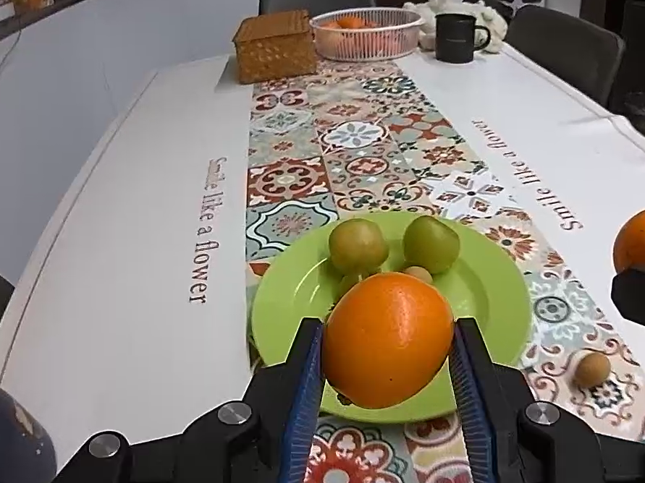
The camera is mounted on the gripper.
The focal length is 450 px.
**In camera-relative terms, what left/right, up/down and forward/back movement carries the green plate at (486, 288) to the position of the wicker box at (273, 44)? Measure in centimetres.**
30.3 cm to the left, 39.6 cm up, 44.2 cm forward.

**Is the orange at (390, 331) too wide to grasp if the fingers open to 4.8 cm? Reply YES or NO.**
NO.

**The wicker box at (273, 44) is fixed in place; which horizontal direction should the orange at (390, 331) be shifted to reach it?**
Left.

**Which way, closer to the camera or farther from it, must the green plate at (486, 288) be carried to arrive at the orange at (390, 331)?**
Closer.

